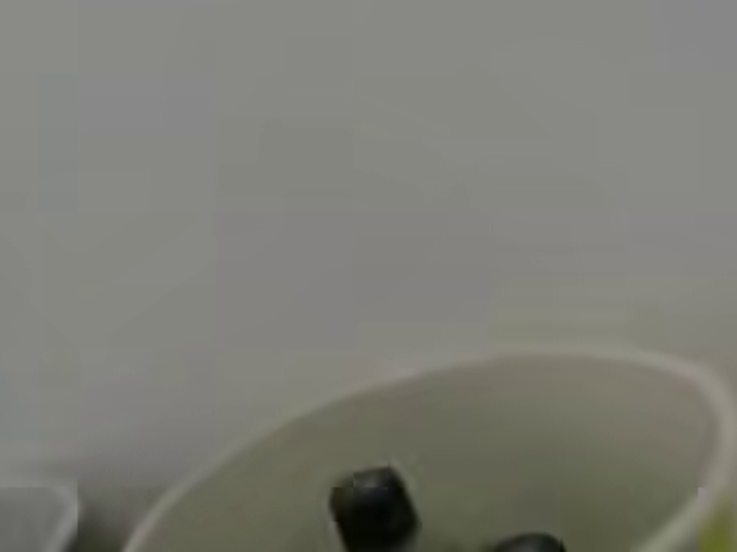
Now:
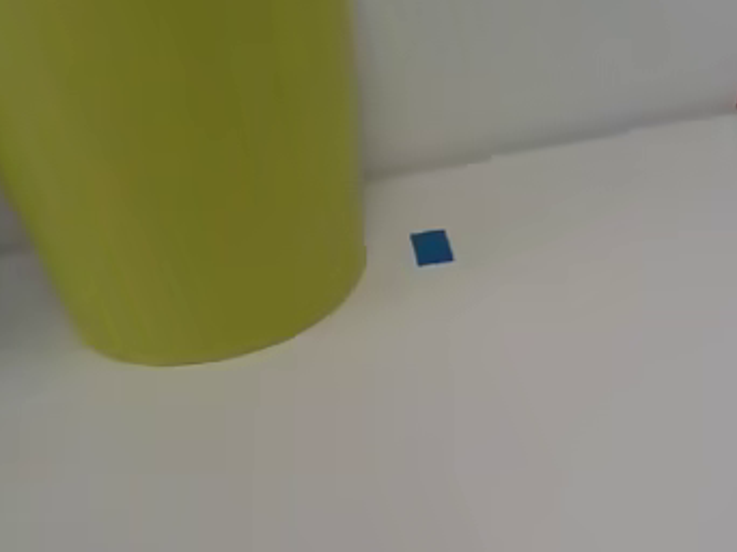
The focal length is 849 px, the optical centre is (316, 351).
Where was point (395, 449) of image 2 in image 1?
out of view
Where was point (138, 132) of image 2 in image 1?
out of view
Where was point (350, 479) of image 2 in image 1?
out of view
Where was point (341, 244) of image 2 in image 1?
out of view
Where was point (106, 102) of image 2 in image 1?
out of view
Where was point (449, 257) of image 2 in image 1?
out of view
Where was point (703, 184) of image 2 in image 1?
out of view
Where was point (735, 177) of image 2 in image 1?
out of view
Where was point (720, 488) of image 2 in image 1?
out of view
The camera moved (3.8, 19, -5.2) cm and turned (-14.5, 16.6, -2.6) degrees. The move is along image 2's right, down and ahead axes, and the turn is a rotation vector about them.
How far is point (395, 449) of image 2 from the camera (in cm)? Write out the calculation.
In image 1: out of view, so can't triangulate
Estimated depth: about 31.9 cm
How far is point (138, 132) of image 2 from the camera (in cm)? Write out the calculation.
In image 1: out of view, so can't triangulate
Estimated depth: about 32.4 cm
